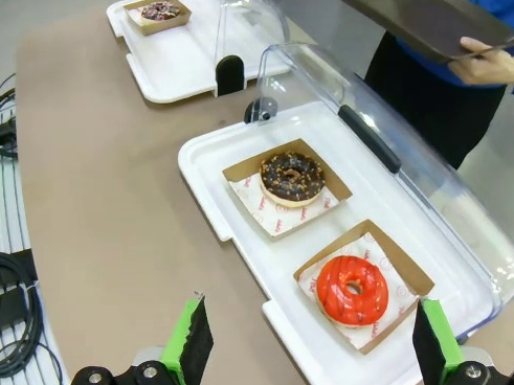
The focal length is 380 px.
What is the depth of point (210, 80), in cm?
67.6
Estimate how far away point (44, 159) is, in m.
0.522
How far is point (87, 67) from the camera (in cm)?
66.2
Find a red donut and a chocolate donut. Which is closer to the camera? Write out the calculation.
Red donut: at (353, 294), depth ≈ 43.9 cm
Chocolate donut: at (293, 179), depth ≈ 53.6 cm
Depths: 43.9 < 53.6
Closer to the camera: red donut
